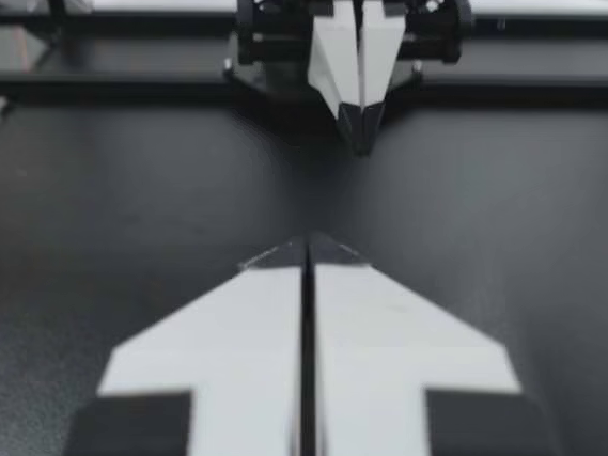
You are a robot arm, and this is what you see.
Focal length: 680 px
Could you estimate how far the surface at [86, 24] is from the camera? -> I'd say 25.6 inches.
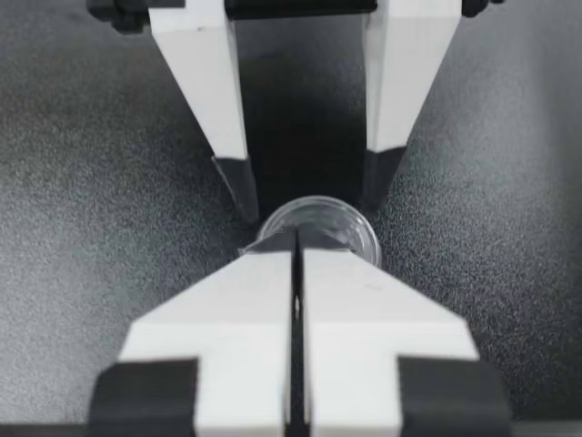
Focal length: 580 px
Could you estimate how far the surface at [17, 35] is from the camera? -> I'd say 11.0 inches.
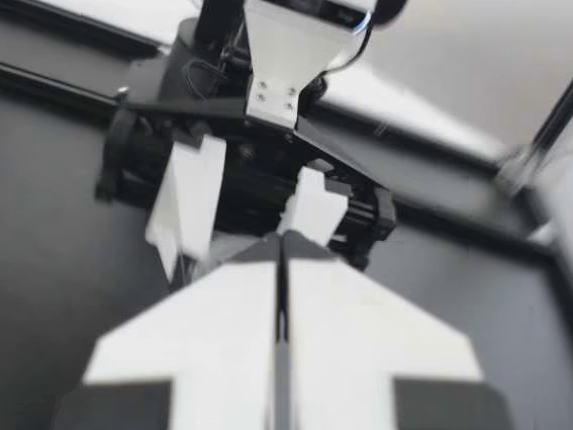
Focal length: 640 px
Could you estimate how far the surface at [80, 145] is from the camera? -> I'd say 19.8 inches.
